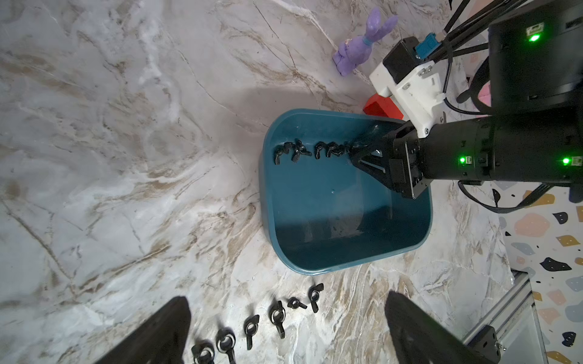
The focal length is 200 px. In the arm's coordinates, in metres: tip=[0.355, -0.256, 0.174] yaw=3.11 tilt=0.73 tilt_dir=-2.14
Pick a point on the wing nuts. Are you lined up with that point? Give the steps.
Wing nuts: pixel (296, 152)
Where the gripper would land if it went straight down: (231, 254)
Error right in the picture: about 0.078 m
Error up in the picture: about 0.121 m
Picture right, in the arm's axes = (cos(yaw), sin(yaw)) = (cos(3.11), sin(3.11)) = (-1.000, 0.032)
Picture up, in the arm's axes = (-sin(yaw), cos(yaw)) = (-0.032, -1.000)
Move = error right * picture right + error up * picture up = 0.078 * (-1.000, 0.032) + 0.121 * (-0.032, -1.000) = (-0.082, -0.119) m
Target = tip + move = (0.355, -0.256) + (-0.082, -0.119) = (0.273, -0.375) m
Length of the move = sqrt((-0.082)^2 + (-0.119)^2) = 0.145 m
Lined up (within 0.02 m)? 0.145 >= 0.02, so no
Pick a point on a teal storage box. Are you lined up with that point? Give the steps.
Teal storage box: pixel (315, 204)
Where the gripper would land if it went straight down: (231, 254)
Error right in the picture: about 0.111 m
Error up in the picture: about 0.057 m
Picture right, in the arm's axes = (cos(yaw), sin(yaw)) = (cos(3.11), sin(3.11)) = (-1.000, 0.032)
Picture up, in the arm's axes = (-sin(yaw), cos(yaw)) = (-0.032, -1.000)
Move = error right * picture right + error up * picture up = 0.111 * (-1.000, 0.032) + 0.057 * (-0.032, -1.000) = (-0.113, -0.053) m
Target = tip + move = (0.355, -0.256) + (-0.113, -0.053) = (0.242, -0.309) m
Length of the move = sqrt((-0.113)^2 + (-0.053)^2) = 0.125 m
Lined up (within 0.02 m)? 0.125 >= 0.02, so no
